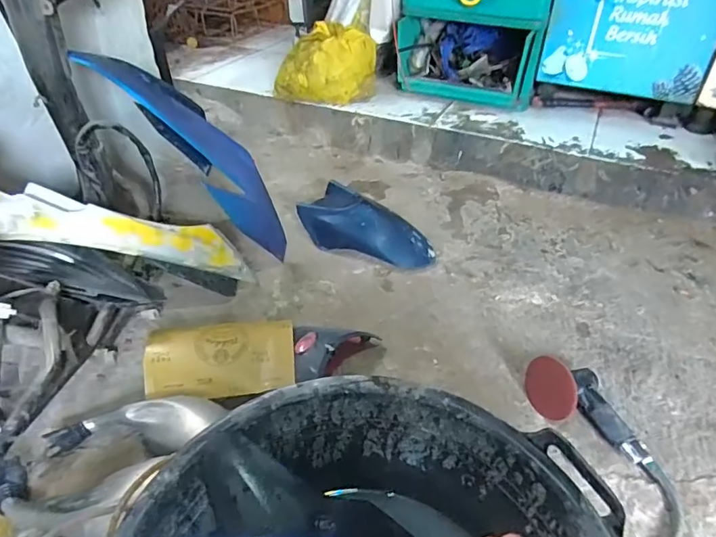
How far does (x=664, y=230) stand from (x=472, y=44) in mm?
723

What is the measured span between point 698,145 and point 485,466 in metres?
1.097

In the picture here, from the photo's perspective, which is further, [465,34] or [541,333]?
[465,34]

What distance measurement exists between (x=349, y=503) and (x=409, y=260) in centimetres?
61.5

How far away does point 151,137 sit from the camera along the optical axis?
123.6 cm

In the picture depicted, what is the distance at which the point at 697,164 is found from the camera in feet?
3.917

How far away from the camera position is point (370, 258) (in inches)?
42.48

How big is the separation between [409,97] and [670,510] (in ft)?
3.926

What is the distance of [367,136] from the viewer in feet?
4.656

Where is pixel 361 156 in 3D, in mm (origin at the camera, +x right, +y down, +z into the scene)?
(11, -318, 1443)

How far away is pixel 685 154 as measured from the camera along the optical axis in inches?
48.18

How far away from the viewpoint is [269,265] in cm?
107.3

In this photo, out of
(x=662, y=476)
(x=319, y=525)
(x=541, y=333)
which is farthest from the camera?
(x=541, y=333)

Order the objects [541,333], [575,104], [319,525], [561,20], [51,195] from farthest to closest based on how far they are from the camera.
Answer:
[575,104] > [561,20] > [541,333] > [51,195] > [319,525]

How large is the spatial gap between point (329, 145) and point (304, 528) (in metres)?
1.165

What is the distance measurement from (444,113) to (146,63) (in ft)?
2.488

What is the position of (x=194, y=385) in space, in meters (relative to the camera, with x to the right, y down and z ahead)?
(-0.248, 0.177, 0.772)

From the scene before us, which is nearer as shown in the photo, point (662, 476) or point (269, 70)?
point (662, 476)

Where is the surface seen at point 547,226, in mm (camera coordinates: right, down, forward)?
(441, -97, 1183)

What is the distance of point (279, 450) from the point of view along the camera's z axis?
1.916 feet

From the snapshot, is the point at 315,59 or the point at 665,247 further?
the point at 315,59

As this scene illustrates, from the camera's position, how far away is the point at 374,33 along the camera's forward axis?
1463 millimetres

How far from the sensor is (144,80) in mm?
906
